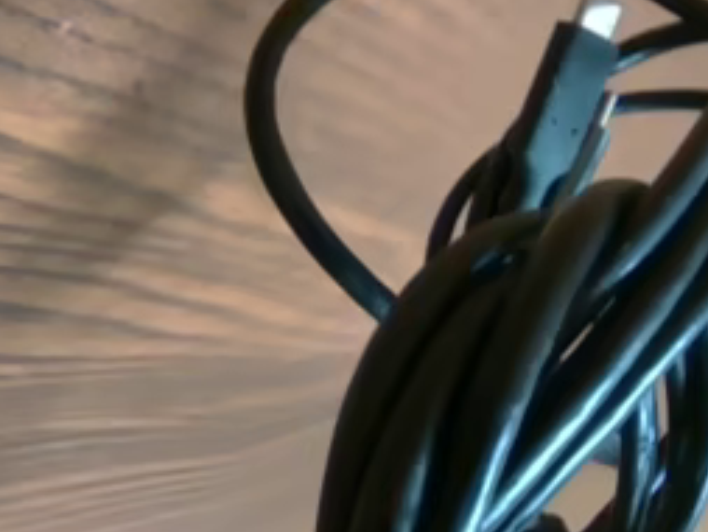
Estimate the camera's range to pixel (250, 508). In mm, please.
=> 350
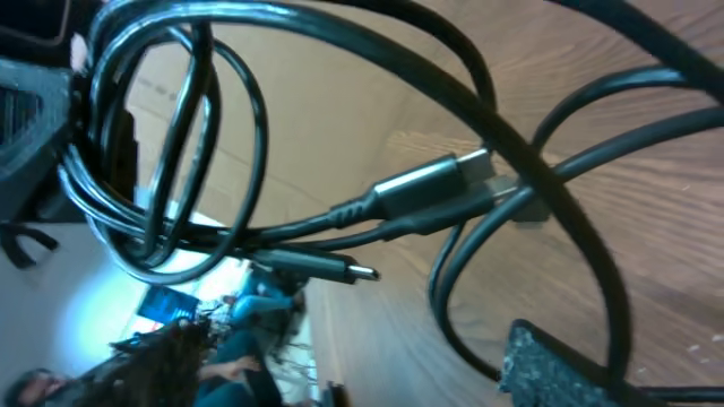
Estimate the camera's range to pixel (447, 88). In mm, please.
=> 56
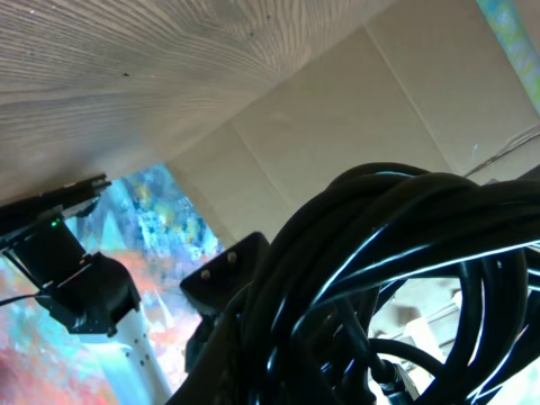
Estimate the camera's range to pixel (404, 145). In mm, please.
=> 888
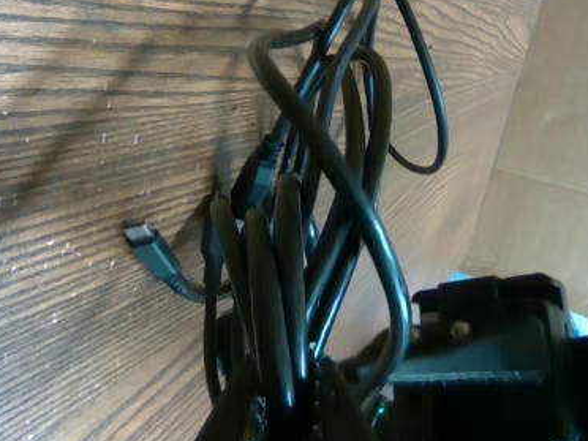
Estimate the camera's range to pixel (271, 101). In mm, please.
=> 223
